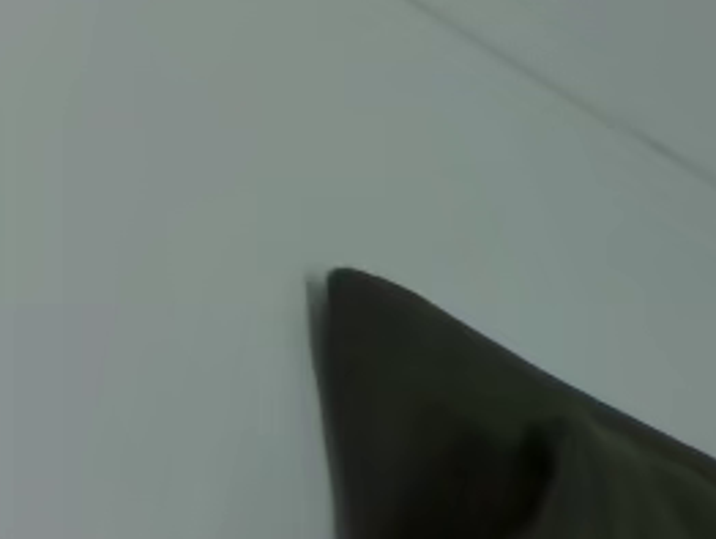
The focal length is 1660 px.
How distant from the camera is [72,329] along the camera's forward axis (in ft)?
0.774

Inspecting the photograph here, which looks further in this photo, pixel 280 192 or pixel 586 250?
pixel 586 250

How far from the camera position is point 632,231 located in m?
0.358

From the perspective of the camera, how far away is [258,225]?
278 millimetres

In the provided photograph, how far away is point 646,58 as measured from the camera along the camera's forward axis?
416 millimetres

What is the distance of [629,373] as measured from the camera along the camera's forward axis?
322 mm

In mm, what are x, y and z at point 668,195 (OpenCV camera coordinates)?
(69, -17, 379)

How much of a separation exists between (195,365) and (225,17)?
8.6 centimetres

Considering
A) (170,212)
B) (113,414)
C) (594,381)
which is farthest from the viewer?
(594,381)

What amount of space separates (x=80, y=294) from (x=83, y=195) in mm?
20

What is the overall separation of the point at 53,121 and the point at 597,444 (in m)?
0.108

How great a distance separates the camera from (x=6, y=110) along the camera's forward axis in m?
0.255

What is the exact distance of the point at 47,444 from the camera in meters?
0.220

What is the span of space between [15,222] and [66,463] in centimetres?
4.1

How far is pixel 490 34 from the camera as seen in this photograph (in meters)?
0.372

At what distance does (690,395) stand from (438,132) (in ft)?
0.232

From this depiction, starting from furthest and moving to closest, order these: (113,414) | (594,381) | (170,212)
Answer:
(594,381) → (170,212) → (113,414)

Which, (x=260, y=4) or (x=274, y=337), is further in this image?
(x=260, y=4)

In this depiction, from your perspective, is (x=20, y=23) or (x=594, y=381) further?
(x=594, y=381)

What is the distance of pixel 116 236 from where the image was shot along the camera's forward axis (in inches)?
9.99

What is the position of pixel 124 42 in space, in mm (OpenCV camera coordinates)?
(-40, -39, 284)

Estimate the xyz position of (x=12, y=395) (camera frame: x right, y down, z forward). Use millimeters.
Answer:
(-46, 17, 221)

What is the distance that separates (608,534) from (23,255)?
0.108 m
